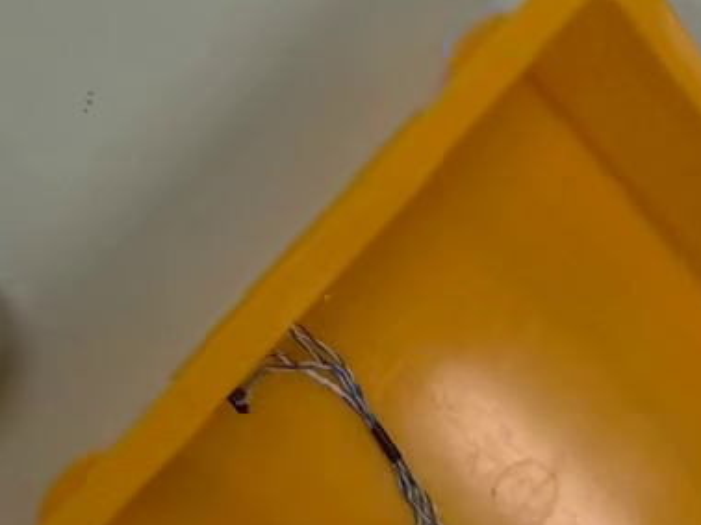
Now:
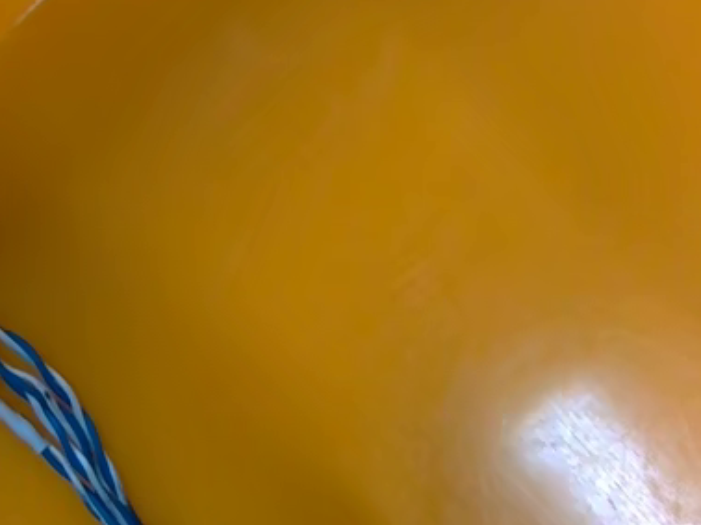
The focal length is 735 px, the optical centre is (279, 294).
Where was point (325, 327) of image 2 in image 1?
[434, 341]
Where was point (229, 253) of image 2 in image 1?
[401, 318]
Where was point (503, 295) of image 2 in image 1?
[493, 325]
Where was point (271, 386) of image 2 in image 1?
[417, 364]
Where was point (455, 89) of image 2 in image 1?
[473, 254]
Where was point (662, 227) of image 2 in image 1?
[544, 296]
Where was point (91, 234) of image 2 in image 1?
[355, 315]
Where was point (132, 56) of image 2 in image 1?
[367, 251]
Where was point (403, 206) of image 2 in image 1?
[458, 296]
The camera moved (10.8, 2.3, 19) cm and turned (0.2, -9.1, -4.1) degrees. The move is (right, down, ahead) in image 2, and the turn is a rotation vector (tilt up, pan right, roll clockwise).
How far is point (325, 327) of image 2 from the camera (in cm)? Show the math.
In image 1: (434, 341)
Lens distortion: small
Corrected for the turn = (434, 341) rotated by (-0.2, 9.1, 4.1) degrees = (557, 362)
Shift in x = 557 - 325 = 232 px
Pixels from centre = 557 - 279 = 278 px
Depth = (focal length · move right - pixels from centre · move ahead) / shift = (735 · 10.8 - 278 · 19) / 232 = (7938 - 5282) / 232 = 2656 / 232 = 11.4 cm
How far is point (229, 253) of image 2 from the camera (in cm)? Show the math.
In image 1: (401, 318)
Lens distortion: small
Corrected for the turn = (401, 318) rotated by (-0.2, 9.1, 4.1) degrees = (523, 335)
Shift in x = 523 - 229 = 294 px
Pixels from centre = 523 - 279 = 244 px
Depth = (focal length · move right - pixels from centre · move ahead) / shift = (735 · 10.8 - 244 · 19) / 294 = (7938 - 4636) / 294 = 3302 / 294 = 11.2 cm
